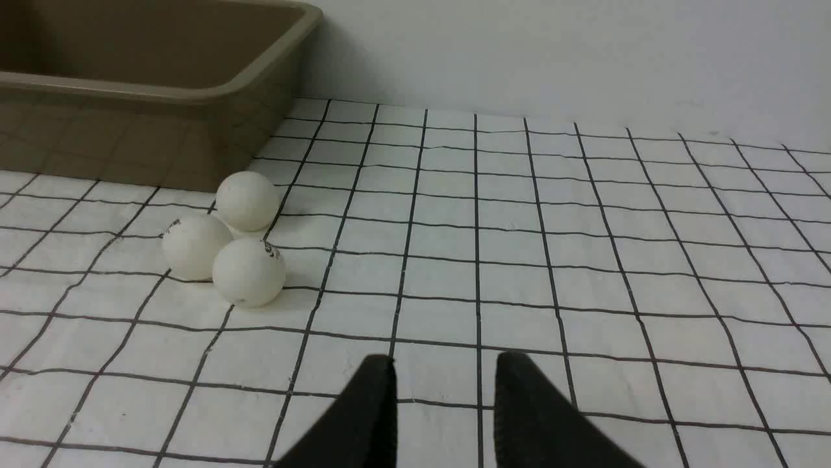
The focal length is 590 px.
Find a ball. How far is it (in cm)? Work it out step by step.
Position in the image: (249, 264)
Edges: (213, 272), (285, 272)
Size in pixels = 285 - 213 = 72 px
Physical size: about 3.9 cm
Depth = focal length * physical size / size in pixels = 590 * 3.9 / 72 = 32.0 cm
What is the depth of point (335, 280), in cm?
36.8
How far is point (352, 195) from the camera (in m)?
0.450
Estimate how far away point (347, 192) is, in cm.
45.3
